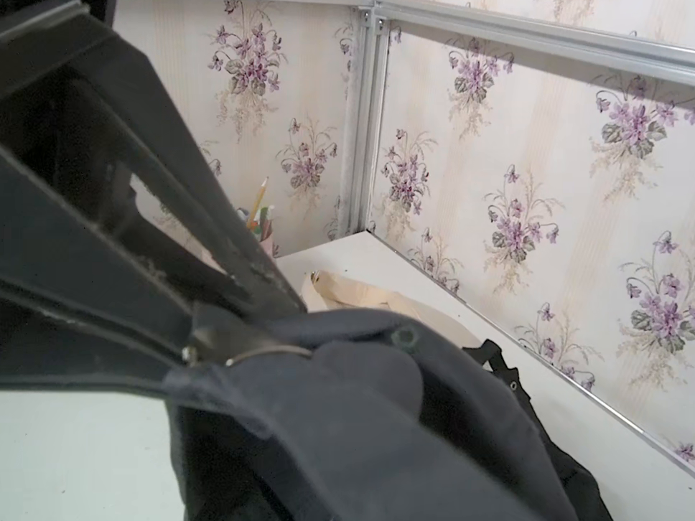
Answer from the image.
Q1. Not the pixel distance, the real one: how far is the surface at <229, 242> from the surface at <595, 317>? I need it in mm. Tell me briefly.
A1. Looks like 612 millimetres.

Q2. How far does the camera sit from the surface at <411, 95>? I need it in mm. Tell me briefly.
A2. Approximately 777 millimetres.

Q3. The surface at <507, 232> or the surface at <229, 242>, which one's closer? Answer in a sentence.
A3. I'd say the surface at <229, 242>.

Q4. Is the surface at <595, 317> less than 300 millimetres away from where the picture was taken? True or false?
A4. False.

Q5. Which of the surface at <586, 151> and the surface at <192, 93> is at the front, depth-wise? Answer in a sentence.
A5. The surface at <586, 151> is closest.

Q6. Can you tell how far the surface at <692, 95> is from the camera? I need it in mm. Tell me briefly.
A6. Close to 474 millimetres.

